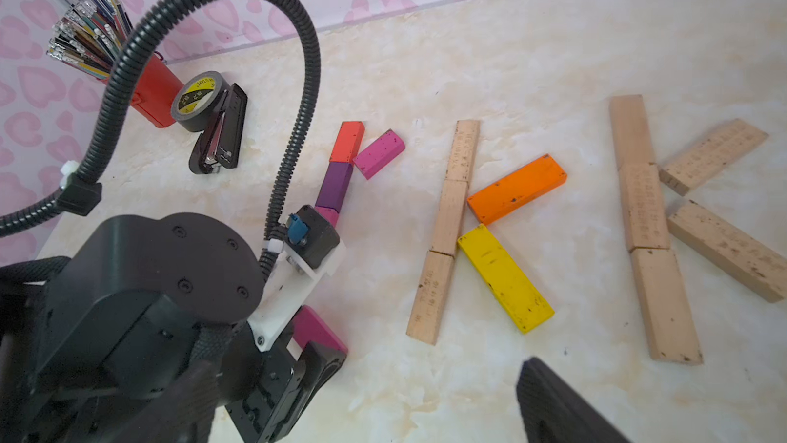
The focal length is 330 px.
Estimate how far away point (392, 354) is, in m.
0.302
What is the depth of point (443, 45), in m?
0.468
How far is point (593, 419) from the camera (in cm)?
7.0
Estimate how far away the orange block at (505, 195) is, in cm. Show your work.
Real span ≈ 9.1 cm
Opposite edges: (474, 213), (559, 166)
Apparent span = √((559 - 474)² + (213 - 166)²) = 97 px
Depth = focal length · real span / apparent span = 330 · 9.1 / 97 = 31.0 cm
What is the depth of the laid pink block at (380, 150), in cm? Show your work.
Real span ≈ 6.1 cm
Opposite edges: (359, 169), (398, 136)
Apparent span = √((398 - 359)² + (169 - 136)²) = 51 px
Depth = focal length · real span / apparent span = 330 · 6.1 / 51 = 39.5 cm
